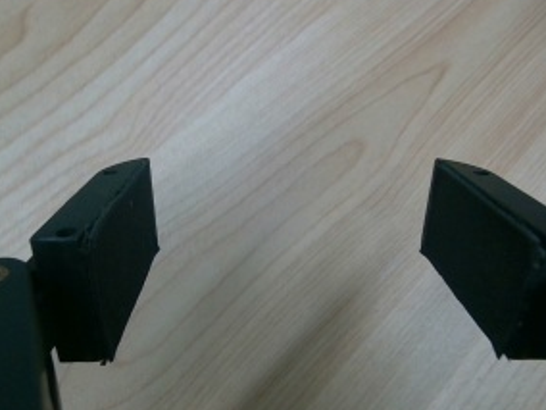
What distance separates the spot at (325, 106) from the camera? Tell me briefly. The camera sees the spot at (325, 106) at a depth of 15.1 cm.
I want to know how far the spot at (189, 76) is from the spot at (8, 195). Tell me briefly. The estimated distance from the spot at (8, 195) to the spot at (189, 76) is 7.4 cm.
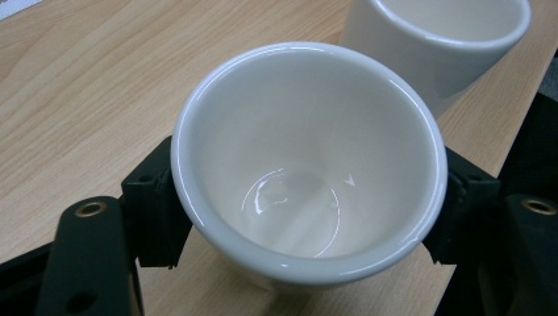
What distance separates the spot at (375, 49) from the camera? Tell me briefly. The camera sees the spot at (375, 49) at a depth of 10.8 cm.
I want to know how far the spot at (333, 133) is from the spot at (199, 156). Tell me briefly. The estimated distance from the spot at (199, 156) to the spot at (333, 133) is 5.2 cm.
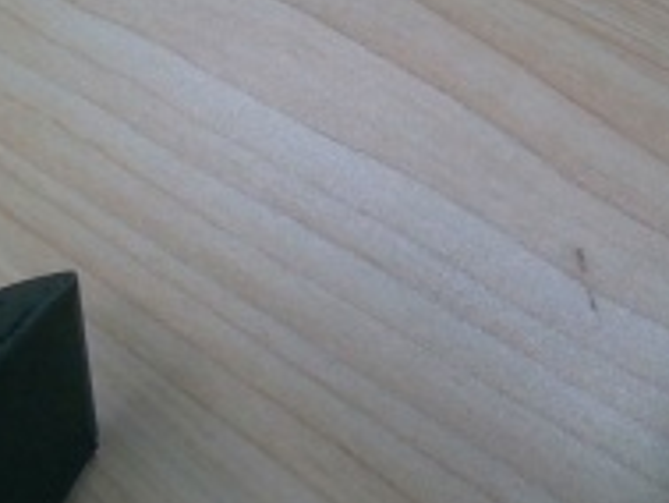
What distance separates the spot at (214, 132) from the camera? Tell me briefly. The camera sees the spot at (214, 132) at a depth of 11.9 cm.
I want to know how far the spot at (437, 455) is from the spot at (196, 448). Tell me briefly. The estimated distance from the spot at (196, 448) to the spot at (437, 455) is 3.1 cm.
